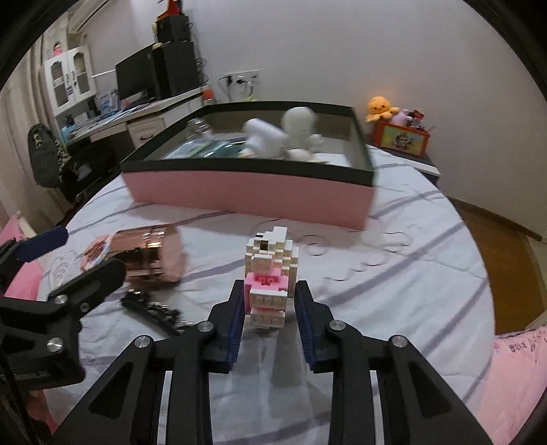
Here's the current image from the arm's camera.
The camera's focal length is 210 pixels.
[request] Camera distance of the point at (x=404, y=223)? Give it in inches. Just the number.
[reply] 6.9
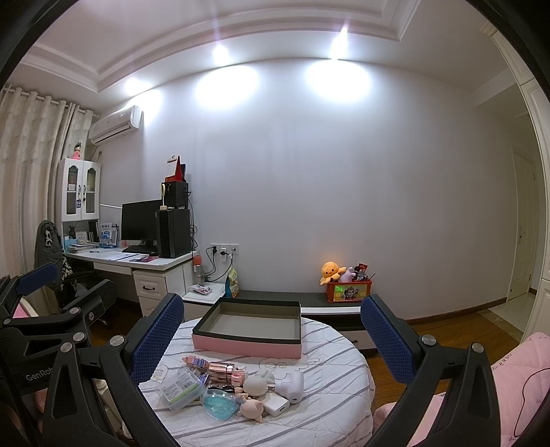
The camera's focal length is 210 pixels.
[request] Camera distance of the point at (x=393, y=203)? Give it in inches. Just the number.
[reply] 59.9
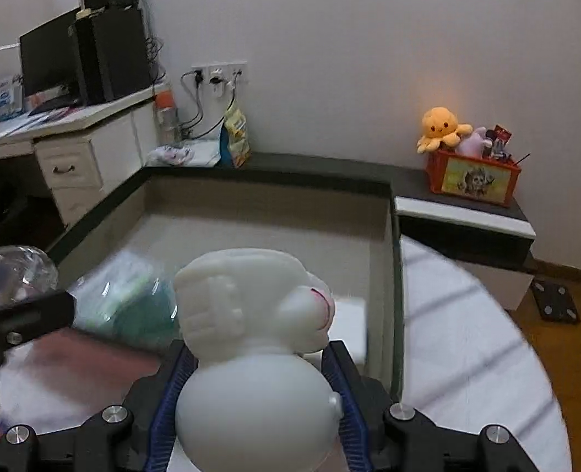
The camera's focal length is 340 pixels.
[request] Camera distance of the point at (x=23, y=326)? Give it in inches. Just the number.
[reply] 3.6
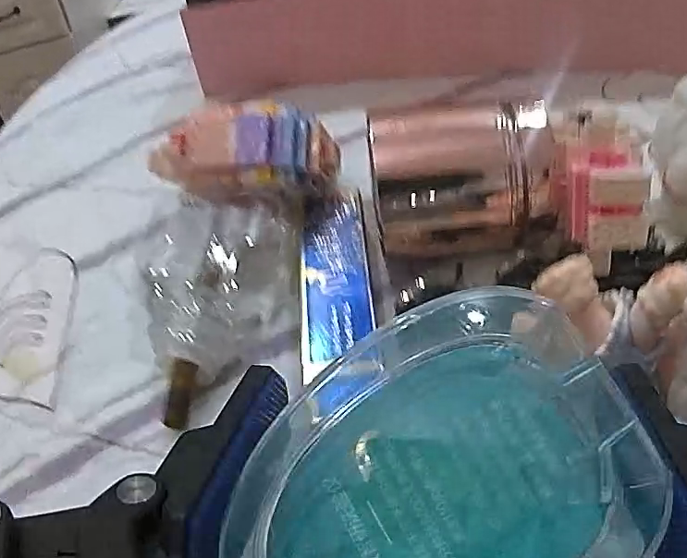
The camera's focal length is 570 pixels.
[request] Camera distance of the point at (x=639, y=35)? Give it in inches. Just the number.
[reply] 8.3
